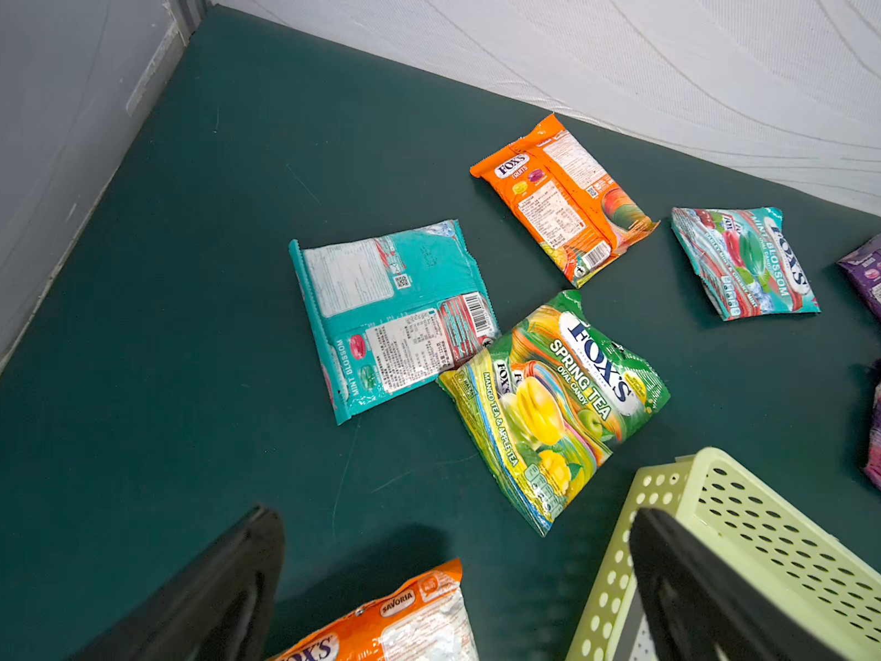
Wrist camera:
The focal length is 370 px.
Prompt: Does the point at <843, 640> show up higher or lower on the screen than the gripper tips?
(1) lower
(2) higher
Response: (1)

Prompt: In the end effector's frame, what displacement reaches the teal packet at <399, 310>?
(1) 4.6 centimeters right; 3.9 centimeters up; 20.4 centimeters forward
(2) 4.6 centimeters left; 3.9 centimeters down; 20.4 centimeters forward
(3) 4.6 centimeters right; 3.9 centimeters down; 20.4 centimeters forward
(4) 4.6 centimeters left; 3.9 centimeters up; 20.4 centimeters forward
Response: (2)

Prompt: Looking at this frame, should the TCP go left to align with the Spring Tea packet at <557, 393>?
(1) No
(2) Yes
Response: (1)

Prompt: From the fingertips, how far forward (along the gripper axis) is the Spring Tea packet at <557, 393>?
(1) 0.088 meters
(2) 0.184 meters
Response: (2)

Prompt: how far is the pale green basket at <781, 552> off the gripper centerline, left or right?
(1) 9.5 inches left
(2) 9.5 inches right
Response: (2)

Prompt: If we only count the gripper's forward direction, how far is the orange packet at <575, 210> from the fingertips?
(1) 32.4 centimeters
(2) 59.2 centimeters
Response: (1)

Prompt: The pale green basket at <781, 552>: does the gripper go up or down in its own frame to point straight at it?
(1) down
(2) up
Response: (1)

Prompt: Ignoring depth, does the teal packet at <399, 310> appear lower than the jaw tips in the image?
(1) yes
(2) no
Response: (2)

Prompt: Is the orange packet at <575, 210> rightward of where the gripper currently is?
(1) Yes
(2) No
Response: (1)

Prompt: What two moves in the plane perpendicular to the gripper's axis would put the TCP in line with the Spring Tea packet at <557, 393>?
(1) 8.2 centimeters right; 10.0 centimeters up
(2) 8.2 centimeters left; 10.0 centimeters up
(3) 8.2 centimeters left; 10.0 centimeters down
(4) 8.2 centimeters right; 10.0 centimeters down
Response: (4)

